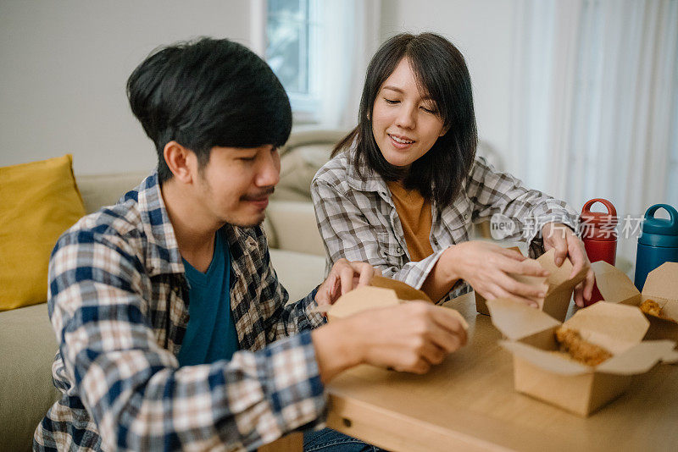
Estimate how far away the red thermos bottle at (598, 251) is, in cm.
144.3
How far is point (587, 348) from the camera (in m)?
0.720
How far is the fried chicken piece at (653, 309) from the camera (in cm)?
95.0
